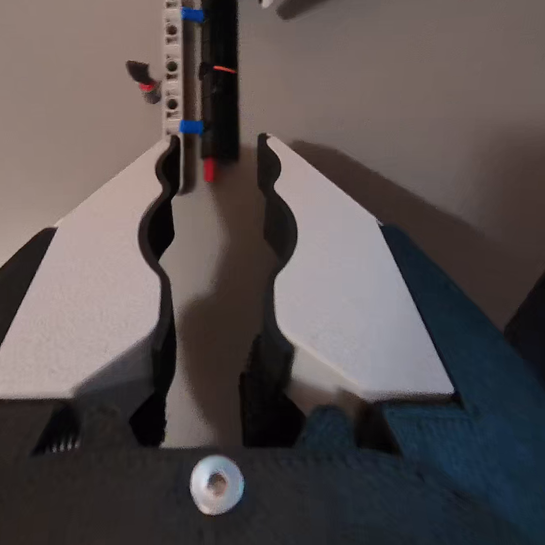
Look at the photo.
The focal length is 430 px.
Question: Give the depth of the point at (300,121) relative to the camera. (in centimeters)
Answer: 16.6 centimeters.

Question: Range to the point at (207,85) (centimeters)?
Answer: About 15.7 centimeters from the camera.

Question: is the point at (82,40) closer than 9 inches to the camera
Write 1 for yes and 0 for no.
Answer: 1

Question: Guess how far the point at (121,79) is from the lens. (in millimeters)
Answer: I'd estimate 163 millimeters.

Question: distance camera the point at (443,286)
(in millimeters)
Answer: Roughly 86 millimeters.

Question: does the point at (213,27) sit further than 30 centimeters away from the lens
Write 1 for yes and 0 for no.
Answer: 0

